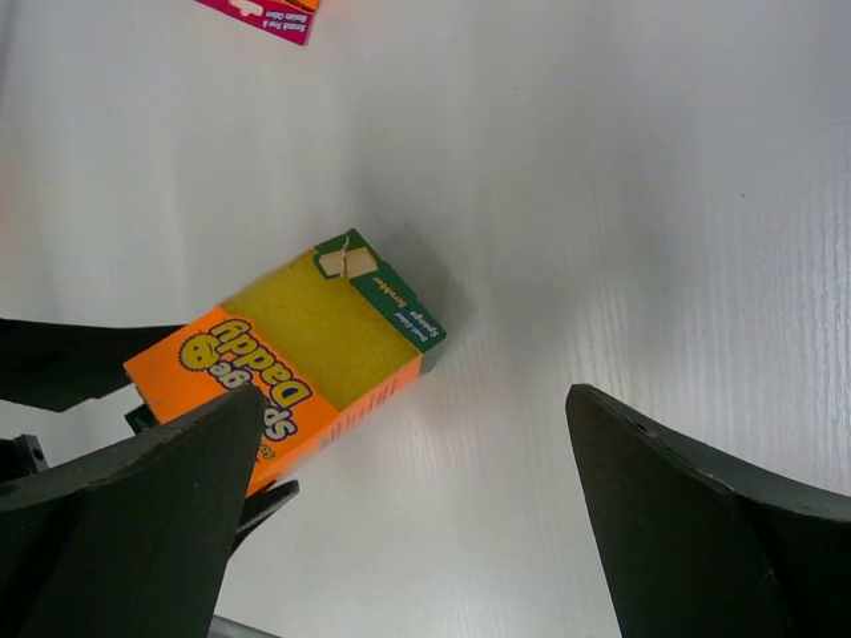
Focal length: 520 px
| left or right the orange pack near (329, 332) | Left. |
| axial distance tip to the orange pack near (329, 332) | 0.060 m. |
